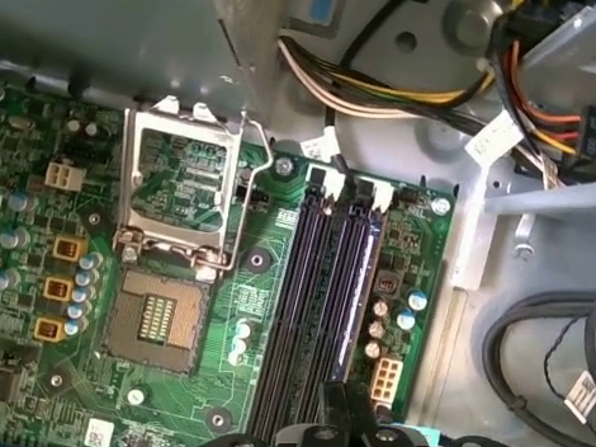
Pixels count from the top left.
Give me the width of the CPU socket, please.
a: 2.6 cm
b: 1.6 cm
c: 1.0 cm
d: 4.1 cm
d
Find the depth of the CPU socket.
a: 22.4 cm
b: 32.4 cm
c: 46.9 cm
a
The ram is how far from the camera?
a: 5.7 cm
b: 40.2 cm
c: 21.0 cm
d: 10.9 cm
c
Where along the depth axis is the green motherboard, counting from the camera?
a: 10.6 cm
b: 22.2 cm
b
